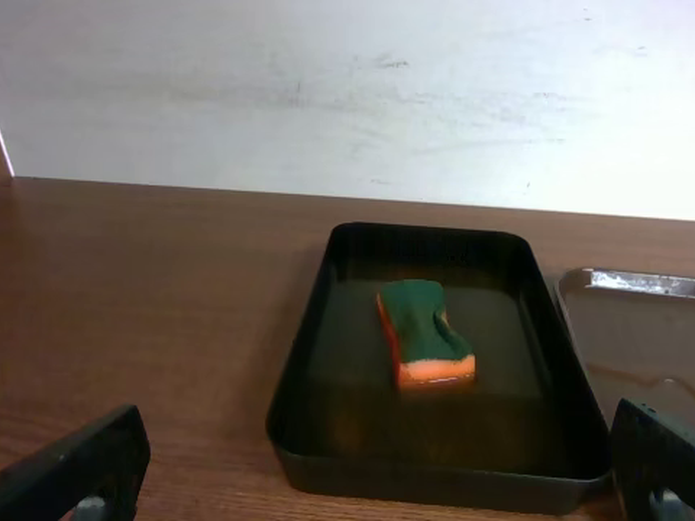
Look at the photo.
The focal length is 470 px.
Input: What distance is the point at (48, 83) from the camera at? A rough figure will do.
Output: 62 centimeters
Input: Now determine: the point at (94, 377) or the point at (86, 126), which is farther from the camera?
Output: The point at (86, 126)
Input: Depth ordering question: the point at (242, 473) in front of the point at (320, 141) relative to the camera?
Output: Yep
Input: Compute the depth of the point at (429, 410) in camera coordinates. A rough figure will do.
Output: 31 centimeters
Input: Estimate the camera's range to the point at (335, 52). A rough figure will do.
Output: 54 centimeters
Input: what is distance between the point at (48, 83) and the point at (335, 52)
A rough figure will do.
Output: 37 centimeters
